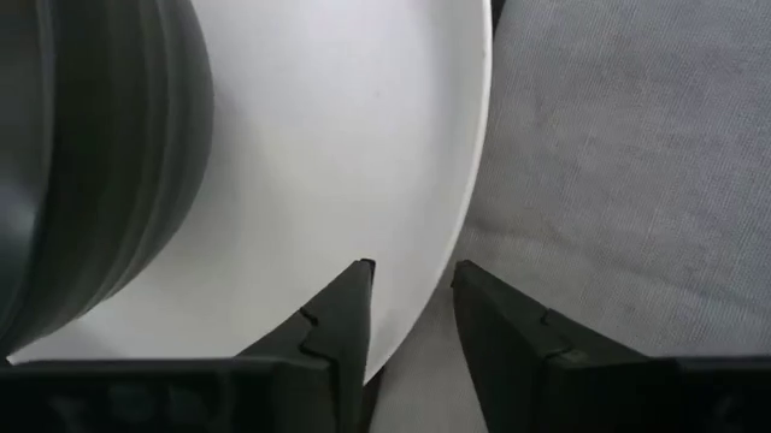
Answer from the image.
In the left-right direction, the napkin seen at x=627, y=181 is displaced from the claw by 0.054m right.
